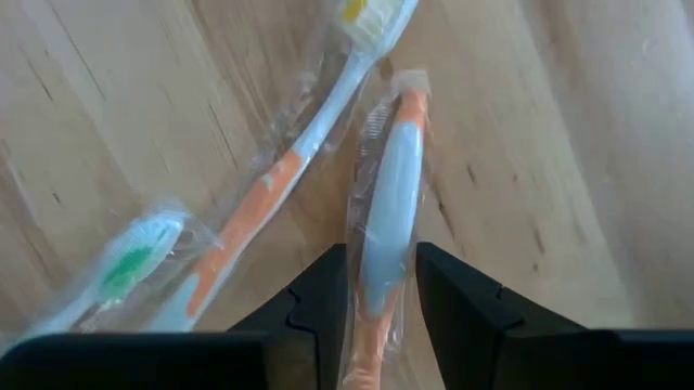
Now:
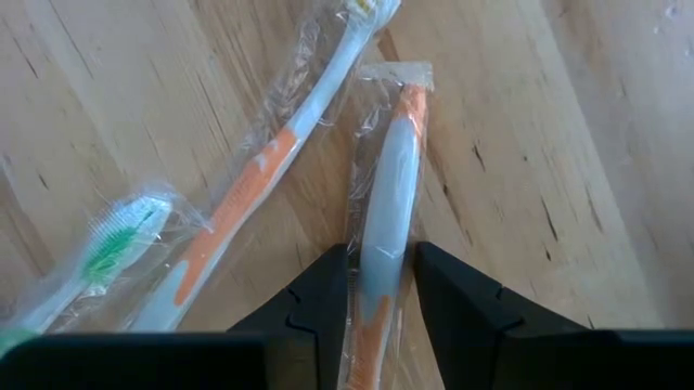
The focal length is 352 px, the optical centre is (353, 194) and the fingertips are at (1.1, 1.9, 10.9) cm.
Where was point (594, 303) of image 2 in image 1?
[578, 310]
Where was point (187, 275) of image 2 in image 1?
[198, 288]
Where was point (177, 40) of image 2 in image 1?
[188, 68]
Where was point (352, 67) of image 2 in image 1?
[355, 94]
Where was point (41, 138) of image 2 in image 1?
[57, 158]
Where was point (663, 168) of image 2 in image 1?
[639, 186]
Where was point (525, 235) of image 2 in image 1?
[514, 248]
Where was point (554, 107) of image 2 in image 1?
[542, 131]
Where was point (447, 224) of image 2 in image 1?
[442, 237]
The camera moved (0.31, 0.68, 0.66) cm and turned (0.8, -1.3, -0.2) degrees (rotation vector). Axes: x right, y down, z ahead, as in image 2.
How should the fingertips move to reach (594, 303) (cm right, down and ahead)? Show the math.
In image 1: (578, 310)
Lens distortion: small
Corrected for the turn = (578, 310) rotated by (-0.8, 1.3, 0.2) degrees = (590, 318)
Parallax in y = 318 − 303 = 15 px
Pixels from centre = 318 − 194 = 124 px
Depth = (focal length × move down − pixels from centre × move ahead) / parallax = (352 × 0.68 − 124 × 0.66) / 15 = (239.36 − 81.84) / 15 = 157.52 / 15 = 10.5 cm
Right of the camera = (x − centre x) × depth / focal length = (594 − 353) × 10.5 / 352 = 7.2 cm
Down from the camera = (y − centre y) × depth / focal length = (303 − 194) × 10.5 / 352 = 3.3 cm
Offset = (right, down, depth) − fingertips = (7.2, 3.3, 10.5) − (1.1, 1.9, 10.9) = (6.1, 1.4, -0.4) cm
Would closing now pinch that exact spot? no
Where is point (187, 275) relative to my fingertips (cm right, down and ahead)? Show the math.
In image 1: (198, 288)
Lens distortion: small
Corrected for the turn = (198, 288) rotated by (-0.8, 1.3, 0.2) degrees = (207, 292)
Parallax in x = 207 − 187 = 20 px
Pixels from centre = 207 − 353 = -146 px
Depth = (focal length × move right − pixels from centre × move ahead) / parallax = (352 × 0.31 − (-146) × 0.66) / 20 = (109.12 − (-96.36)) / 20 = 205.48 / 20 = 10.3 cm
Right of the camera = (x − centre x) × depth / focal length = (187 − 353) × 10.3 / 352 = -4.9 cm
Down from the camera = (y − centre y) × depth / focal length = (275 − 194) × 10.3 / 352 = 2.4 cm
Offset = (right, down, depth) − fingertips = (-4.9, 2.4, 10.3) − (1.1, 1.9, 10.9) = (-6.0, 0.5, -0.6) cm
Would closing now pinch that exact spot? no
